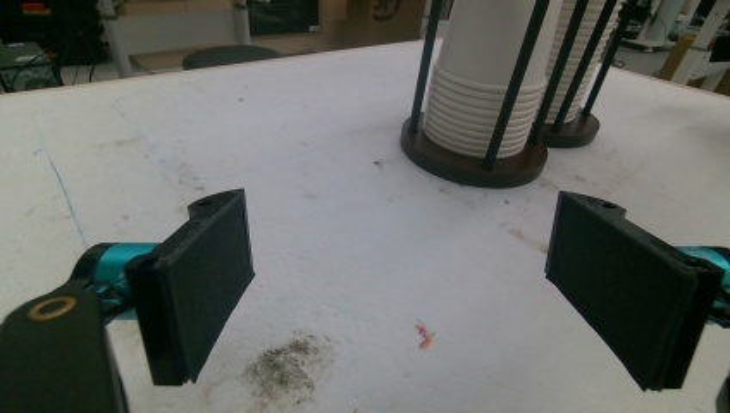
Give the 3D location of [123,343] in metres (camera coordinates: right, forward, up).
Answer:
(-0.088, 0.135, -0.050)

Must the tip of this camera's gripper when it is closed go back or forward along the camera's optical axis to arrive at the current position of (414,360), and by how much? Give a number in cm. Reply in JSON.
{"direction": "forward", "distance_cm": 2.8}

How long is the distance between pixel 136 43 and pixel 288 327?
190.6 centimetres

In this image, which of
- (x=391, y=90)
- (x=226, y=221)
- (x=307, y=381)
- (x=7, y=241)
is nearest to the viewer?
(x=226, y=221)

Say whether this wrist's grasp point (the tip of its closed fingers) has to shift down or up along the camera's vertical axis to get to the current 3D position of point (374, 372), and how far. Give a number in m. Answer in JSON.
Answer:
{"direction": "down", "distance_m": 0.053}

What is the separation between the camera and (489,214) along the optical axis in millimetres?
223

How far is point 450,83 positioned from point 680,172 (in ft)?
0.678

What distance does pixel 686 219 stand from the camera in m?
0.237

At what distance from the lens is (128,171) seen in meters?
0.229

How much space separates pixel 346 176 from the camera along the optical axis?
0.244m

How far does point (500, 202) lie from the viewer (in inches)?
9.22

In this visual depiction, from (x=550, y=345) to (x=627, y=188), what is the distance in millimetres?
172

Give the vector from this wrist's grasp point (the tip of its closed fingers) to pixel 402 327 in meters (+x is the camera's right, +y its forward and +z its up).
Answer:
(0.005, 0.039, -0.042)

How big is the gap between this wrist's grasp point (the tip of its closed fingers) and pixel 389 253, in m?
0.077

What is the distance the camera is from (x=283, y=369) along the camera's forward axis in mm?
134

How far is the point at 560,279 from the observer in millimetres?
99

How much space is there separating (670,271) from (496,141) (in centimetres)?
17.8

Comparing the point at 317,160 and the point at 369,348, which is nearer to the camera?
the point at 369,348

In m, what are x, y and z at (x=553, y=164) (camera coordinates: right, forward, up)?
(0.143, 0.283, 0.032)

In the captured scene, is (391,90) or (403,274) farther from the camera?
(391,90)

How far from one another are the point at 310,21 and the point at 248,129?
266.6cm

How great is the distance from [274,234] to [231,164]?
7.9cm

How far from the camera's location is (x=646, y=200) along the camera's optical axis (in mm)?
251

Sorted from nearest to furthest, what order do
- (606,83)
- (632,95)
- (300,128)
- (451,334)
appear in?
(451,334), (300,128), (632,95), (606,83)

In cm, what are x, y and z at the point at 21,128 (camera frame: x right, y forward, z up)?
(-24.2, 26.1, 5.5)

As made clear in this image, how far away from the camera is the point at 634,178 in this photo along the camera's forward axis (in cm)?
27.7

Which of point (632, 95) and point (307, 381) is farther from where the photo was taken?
point (632, 95)
